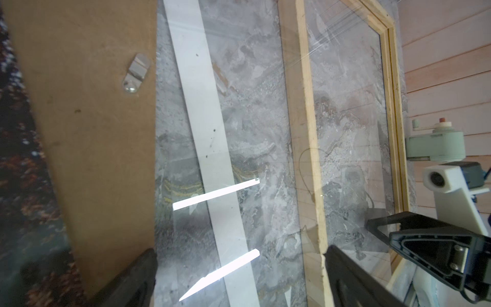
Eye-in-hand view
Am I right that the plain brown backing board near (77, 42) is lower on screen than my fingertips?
No.
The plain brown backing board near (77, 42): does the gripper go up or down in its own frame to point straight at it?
Go up.
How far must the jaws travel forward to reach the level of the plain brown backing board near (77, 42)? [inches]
Looks like 1.5 inches.
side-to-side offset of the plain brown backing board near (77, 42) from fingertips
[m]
0.078 meters to the left, approximately.
